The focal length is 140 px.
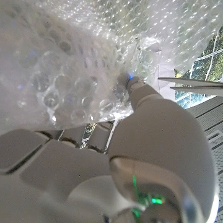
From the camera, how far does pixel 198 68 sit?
2.635 ft

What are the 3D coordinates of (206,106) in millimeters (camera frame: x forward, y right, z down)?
(1763, 1216, -61)

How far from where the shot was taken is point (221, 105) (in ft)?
5.605

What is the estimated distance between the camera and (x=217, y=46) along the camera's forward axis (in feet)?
2.498

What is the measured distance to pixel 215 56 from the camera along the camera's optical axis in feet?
2.602

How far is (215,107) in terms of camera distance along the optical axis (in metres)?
1.710

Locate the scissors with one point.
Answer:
[203, 83]

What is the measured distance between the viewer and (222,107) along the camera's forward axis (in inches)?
66.20

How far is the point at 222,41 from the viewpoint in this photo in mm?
753

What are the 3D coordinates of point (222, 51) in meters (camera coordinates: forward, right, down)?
(0.791, 0.636, -0.315)

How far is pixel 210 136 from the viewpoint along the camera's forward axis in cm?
147.4

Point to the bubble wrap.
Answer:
(36,74)
